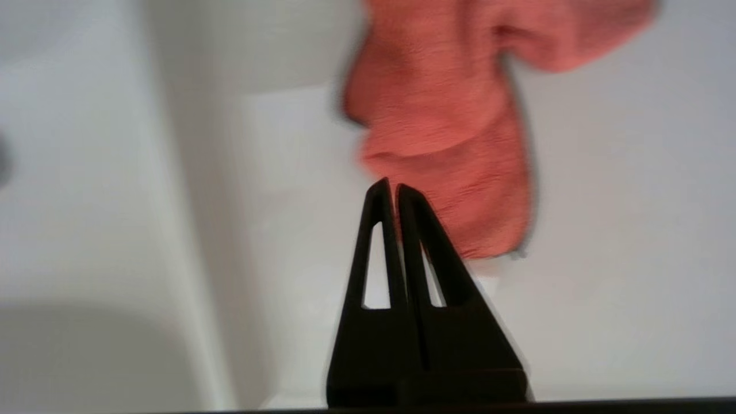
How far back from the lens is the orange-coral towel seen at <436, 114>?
0.191 m
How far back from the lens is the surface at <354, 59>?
0.209 m
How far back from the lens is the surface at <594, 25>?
0.185 m
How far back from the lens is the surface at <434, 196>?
0.203 m
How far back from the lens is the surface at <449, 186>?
0.201 m
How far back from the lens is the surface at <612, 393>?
0.246 m
